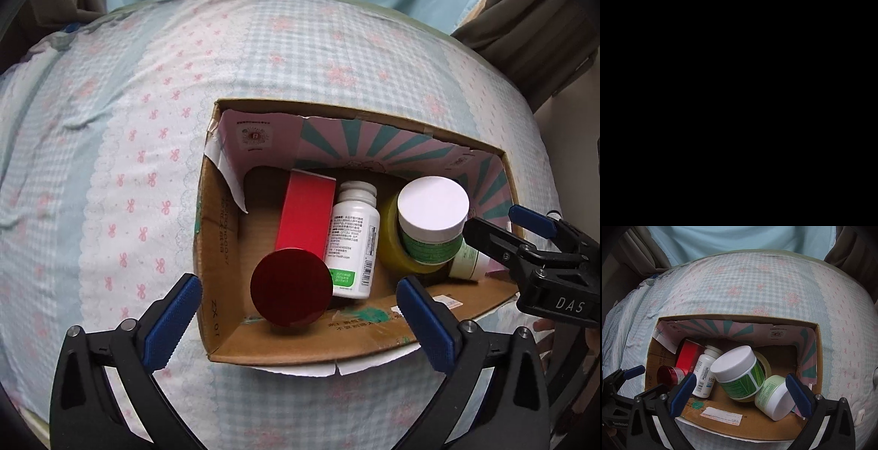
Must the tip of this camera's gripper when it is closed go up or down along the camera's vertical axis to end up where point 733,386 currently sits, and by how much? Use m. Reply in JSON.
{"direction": "down", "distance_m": 0.023}

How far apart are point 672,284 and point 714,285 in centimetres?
27.2

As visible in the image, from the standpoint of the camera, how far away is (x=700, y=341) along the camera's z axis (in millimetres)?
244

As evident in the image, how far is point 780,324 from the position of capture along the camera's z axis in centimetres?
13.7

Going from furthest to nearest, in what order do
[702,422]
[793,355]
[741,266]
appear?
[741,266] > [793,355] > [702,422]

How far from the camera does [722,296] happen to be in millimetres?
284

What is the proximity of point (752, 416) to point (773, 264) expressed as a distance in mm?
449

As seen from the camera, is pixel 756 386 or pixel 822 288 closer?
pixel 756 386

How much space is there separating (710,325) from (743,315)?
7.1 cm

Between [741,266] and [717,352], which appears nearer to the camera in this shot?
[717,352]

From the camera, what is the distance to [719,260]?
0.358 metres

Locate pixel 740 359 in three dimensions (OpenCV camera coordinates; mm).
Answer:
(0, 19, 136)

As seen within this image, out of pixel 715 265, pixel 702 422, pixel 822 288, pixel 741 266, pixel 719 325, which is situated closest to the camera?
pixel 702 422

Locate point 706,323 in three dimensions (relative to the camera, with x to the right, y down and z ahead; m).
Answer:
(-0.058, -0.036, 0.174)

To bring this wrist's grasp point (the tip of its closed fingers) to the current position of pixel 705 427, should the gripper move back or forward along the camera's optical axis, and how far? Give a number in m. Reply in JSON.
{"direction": "back", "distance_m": 0.023}

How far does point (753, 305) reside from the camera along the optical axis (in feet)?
0.835

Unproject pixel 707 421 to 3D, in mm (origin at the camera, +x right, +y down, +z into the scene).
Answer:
(-48, 114, 120)

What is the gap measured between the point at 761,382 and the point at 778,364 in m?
0.075

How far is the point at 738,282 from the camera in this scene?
0.954ft

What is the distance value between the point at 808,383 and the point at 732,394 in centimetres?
11.6

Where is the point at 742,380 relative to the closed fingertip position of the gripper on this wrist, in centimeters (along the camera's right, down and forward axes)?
(0.2, 1.1, 0.3)

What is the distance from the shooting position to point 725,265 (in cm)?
33.8

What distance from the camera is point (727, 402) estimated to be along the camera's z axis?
0.198m

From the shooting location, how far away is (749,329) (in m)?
0.160

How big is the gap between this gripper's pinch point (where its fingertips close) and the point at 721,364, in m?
0.036

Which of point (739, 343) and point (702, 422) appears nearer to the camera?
point (702, 422)

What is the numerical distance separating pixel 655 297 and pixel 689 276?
24.0 centimetres
